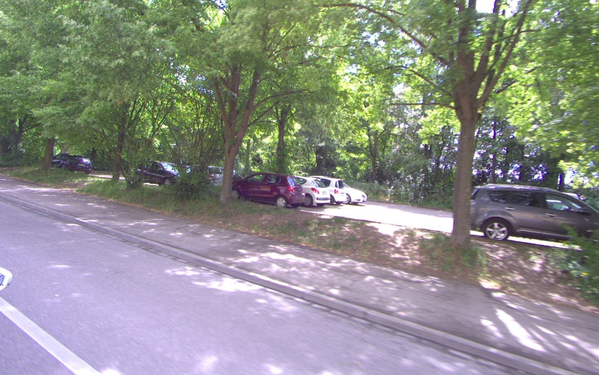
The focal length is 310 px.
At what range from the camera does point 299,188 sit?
44.8 feet

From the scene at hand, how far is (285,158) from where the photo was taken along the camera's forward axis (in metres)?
20.6

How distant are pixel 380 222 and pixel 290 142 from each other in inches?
477

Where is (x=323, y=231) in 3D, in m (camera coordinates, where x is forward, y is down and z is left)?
(9.11, 1.02, -0.67)

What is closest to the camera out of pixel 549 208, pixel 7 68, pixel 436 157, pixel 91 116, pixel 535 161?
pixel 549 208

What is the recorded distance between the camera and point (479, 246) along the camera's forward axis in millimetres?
8186

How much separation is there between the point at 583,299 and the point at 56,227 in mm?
11292

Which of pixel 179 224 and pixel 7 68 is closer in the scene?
pixel 179 224

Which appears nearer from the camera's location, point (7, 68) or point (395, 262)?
point (395, 262)

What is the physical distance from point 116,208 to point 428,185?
24.3m

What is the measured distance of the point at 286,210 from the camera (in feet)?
39.4

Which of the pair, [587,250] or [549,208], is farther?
[549,208]

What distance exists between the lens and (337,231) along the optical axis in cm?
948

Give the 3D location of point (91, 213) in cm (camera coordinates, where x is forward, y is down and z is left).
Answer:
(953, 52, 649)

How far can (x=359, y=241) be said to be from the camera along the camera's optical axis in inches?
336

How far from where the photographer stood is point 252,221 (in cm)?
1008

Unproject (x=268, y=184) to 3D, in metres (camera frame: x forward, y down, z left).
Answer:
(13.44, -0.47, 1.39)

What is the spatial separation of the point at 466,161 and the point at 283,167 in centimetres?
1413

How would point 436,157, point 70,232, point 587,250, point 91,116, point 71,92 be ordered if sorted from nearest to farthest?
point 587,250
point 70,232
point 91,116
point 71,92
point 436,157

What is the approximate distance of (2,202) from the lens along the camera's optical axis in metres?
10.2

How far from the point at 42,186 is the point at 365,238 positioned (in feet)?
53.8

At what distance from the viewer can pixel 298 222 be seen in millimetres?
10180

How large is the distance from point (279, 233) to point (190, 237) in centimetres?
261
